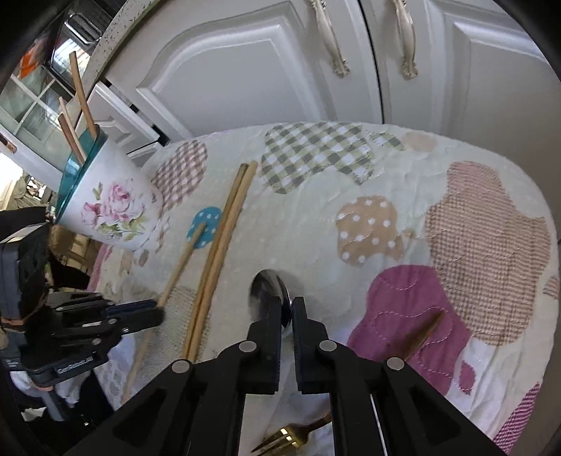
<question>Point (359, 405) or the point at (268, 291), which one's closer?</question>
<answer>point (359, 405)</answer>
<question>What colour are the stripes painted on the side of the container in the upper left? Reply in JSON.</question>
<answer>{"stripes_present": false, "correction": "The container has no painted stripes; it is decorated with pink flowers and green leaves."}</answer>
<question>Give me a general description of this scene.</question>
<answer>A black robot gripper reaches over a surface covered with a patchwork-patterned cloth. Several thin wooden sticks lie on the cloth, and a utensil with a gold-coloured end is near the bottom. A container and some cupboards can be seen further back.</answer>
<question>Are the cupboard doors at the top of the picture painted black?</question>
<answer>No, they are white.</answer>
